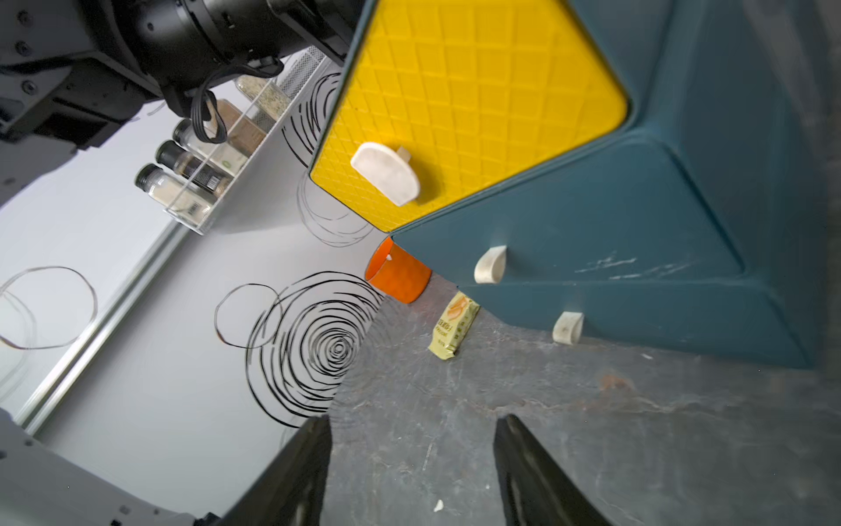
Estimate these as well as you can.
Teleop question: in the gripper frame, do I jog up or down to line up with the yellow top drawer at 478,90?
up
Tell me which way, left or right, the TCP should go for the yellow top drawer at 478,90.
right
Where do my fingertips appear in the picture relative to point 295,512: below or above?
above
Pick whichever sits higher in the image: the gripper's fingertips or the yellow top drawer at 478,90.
the yellow top drawer at 478,90
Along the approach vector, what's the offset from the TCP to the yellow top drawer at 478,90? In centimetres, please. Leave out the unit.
4
